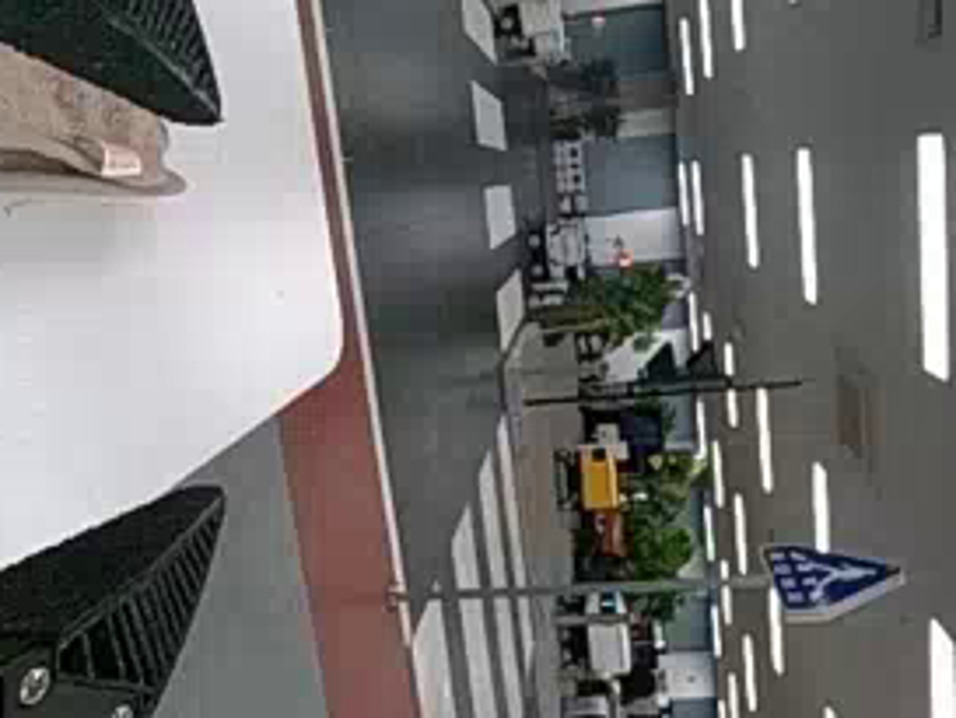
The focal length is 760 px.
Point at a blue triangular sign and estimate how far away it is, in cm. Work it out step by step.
Location: (831, 583)
Opposite edges: (772, 584), (898, 584)
Span in pixels = 898 - 772 = 126 px
True span ≈ 45.0 cm
Depth = focal length × true span / span in pixels = 760 × 45.0 / 126 = 271.4 cm
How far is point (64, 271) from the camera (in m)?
0.312
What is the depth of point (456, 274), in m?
5.279
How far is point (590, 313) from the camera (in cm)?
895.1
